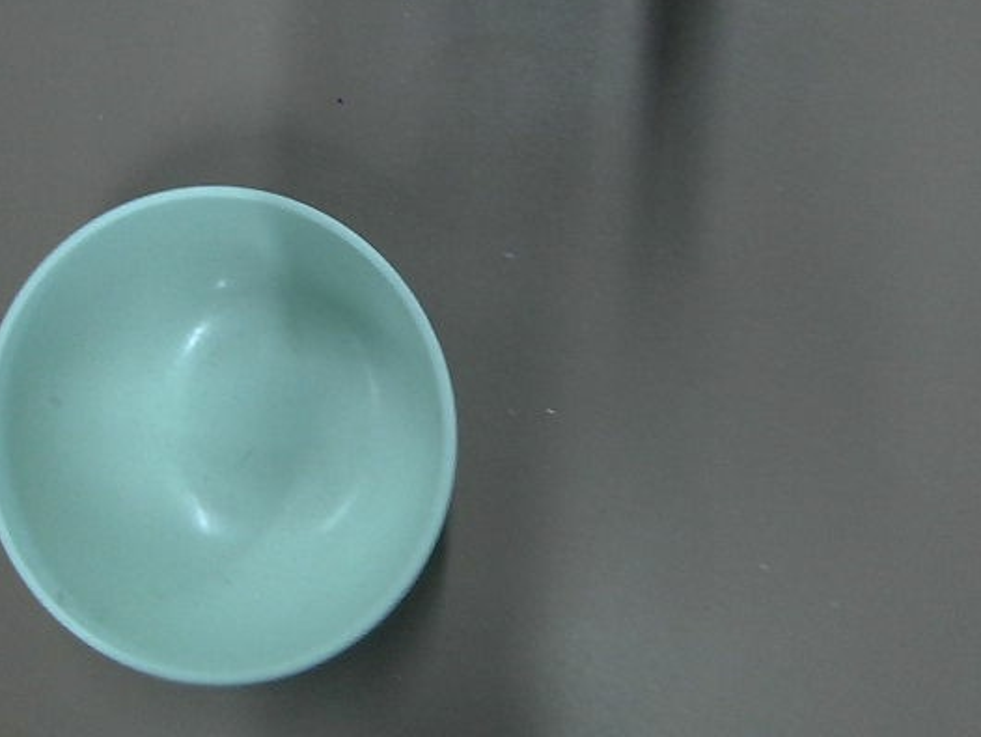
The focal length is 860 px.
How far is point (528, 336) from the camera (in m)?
0.286
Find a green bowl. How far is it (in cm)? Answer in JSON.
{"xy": [215, 418], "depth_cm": 29.4}
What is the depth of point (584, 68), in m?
0.287
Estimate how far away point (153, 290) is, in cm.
27.7
